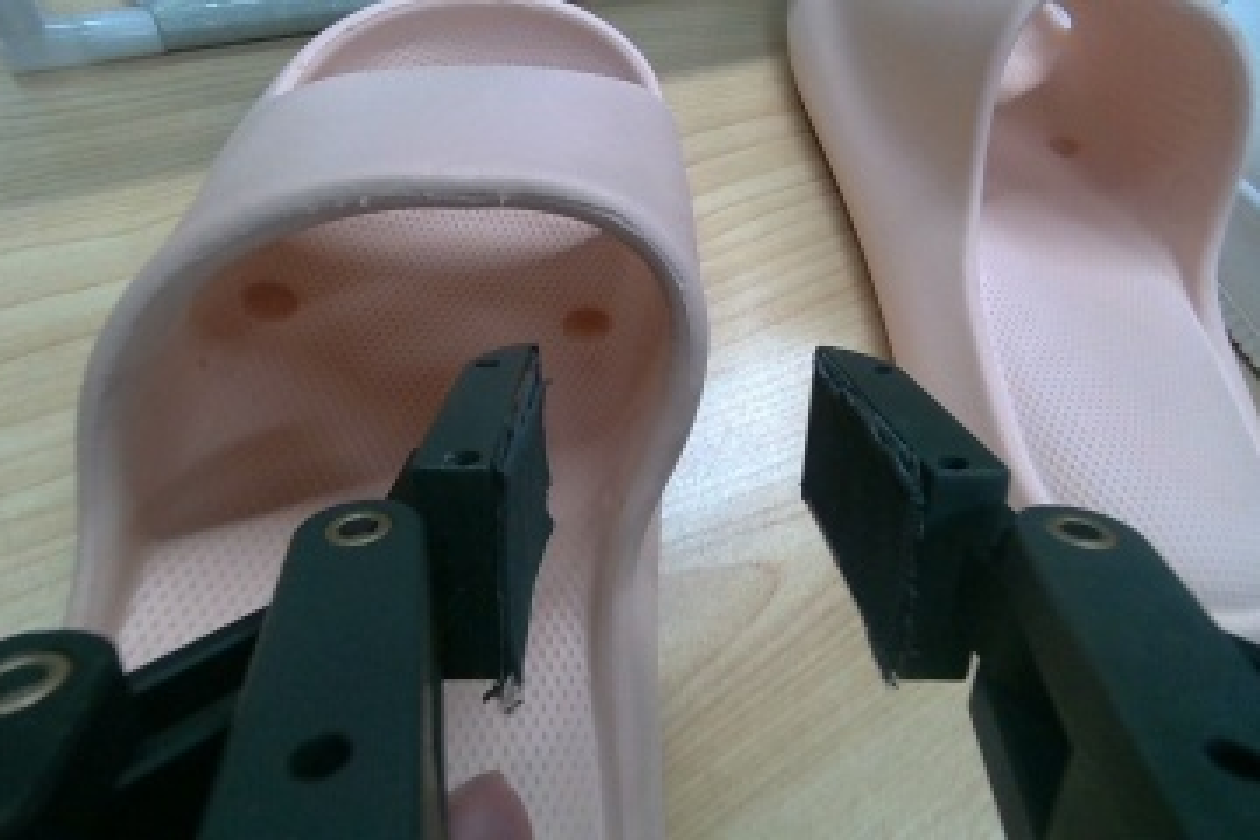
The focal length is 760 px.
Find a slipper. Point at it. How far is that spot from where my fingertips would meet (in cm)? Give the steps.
Where the fingertips would meet: at (697, 433), depth ≈ 11.2 cm
Slipper: at (474, 96), depth ≈ 11.5 cm
Forward = object depth − fingertip depth = 11.5 − 11.2 = 0.3 cm
Right of the fingertips ≈ -3.3 cm
Down from the fingertips ≈ -5.1 cm
Total distance = √(forward² + right² + down²) = √(0.3² + (-3.3)² + (-5.1)²) = 6.1 cm
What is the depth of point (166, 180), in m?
0.184
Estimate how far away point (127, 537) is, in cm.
11.2
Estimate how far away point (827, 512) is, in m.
0.104
